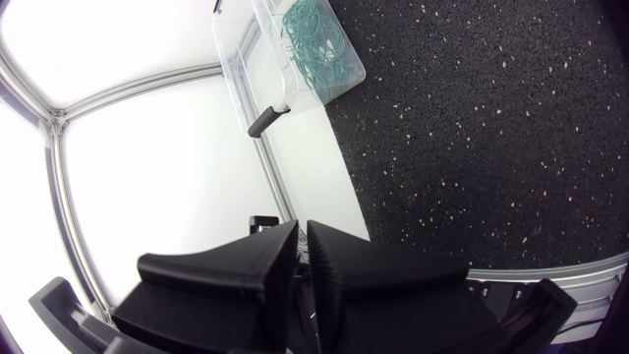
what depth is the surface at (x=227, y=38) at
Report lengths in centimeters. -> 38.4 cm
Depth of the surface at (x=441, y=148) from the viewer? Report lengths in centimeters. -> 27.4 cm
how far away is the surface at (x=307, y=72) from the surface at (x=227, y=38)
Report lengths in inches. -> 9.3 in
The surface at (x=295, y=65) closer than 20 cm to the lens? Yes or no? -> no
